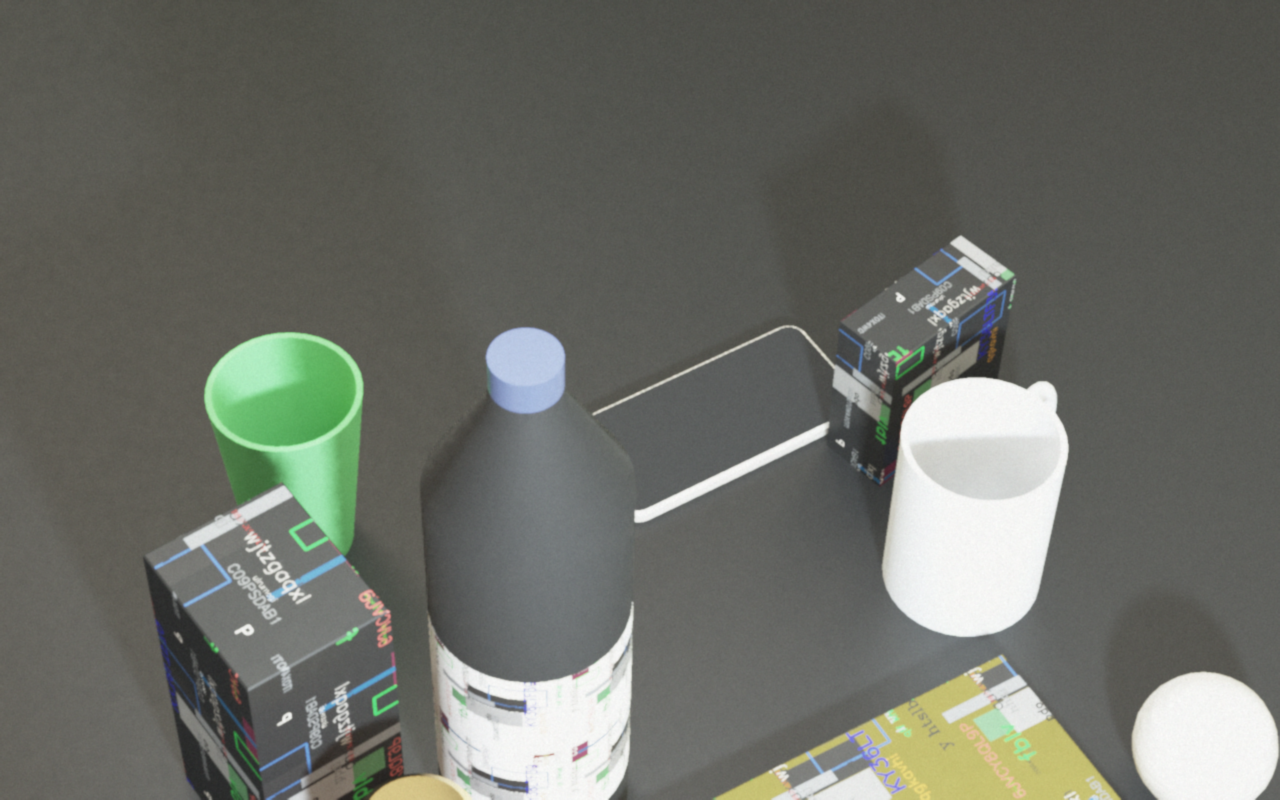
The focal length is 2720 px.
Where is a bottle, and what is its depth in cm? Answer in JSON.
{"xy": [530, 586], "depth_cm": 108.5}
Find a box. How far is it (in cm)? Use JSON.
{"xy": [275, 658], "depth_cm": 111.7}
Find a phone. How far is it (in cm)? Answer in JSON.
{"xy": [723, 418], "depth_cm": 142.6}
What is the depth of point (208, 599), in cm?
113.6
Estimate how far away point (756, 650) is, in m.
1.339
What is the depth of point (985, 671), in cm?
130.9
